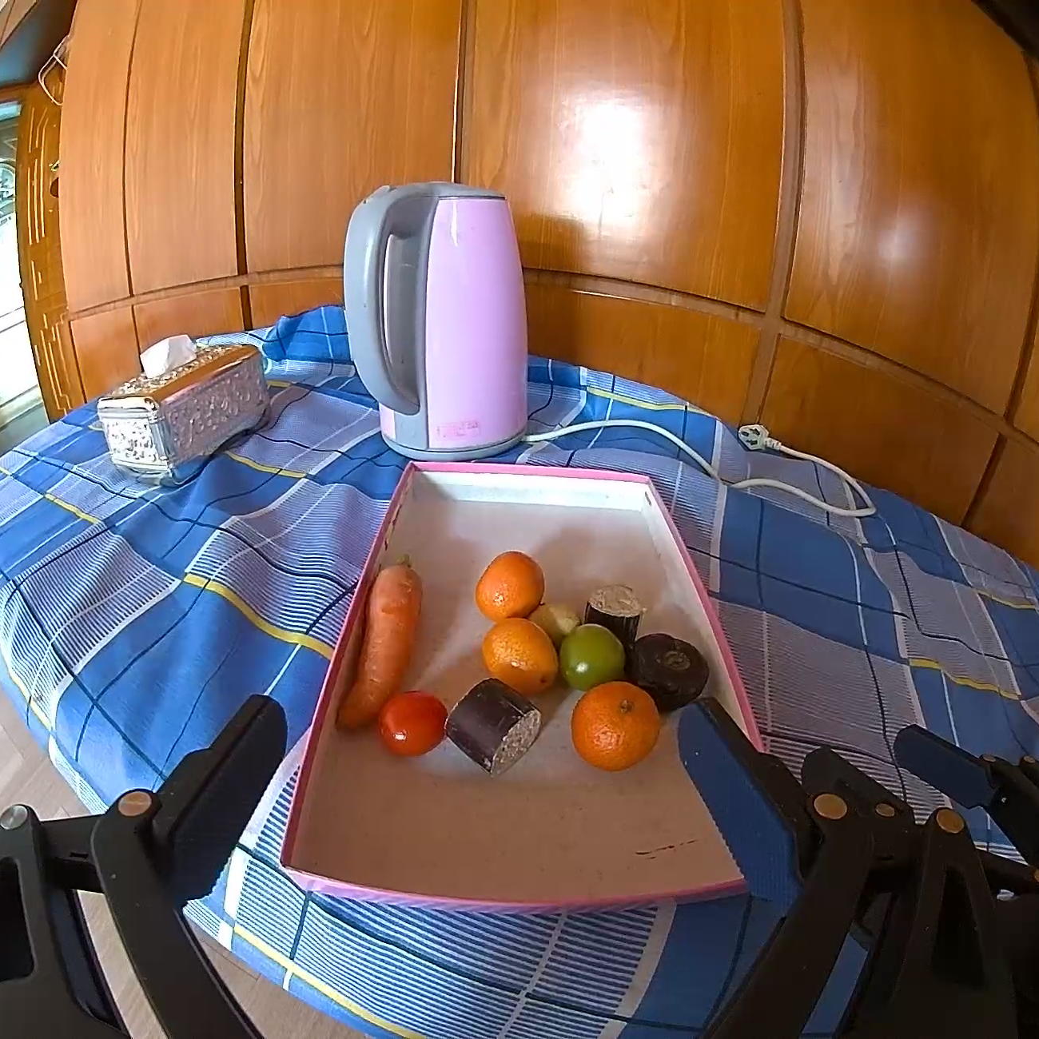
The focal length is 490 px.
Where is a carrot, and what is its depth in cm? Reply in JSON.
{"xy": [394, 604], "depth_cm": 24.0}
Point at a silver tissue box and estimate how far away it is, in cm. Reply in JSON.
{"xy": [163, 423], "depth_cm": 36.7}
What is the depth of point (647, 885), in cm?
15.3
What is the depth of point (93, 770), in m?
0.183
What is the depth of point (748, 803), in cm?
7.1
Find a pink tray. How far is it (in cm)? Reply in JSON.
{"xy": [554, 831], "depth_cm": 17.5}
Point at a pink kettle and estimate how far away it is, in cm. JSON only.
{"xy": [434, 290], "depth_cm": 33.4}
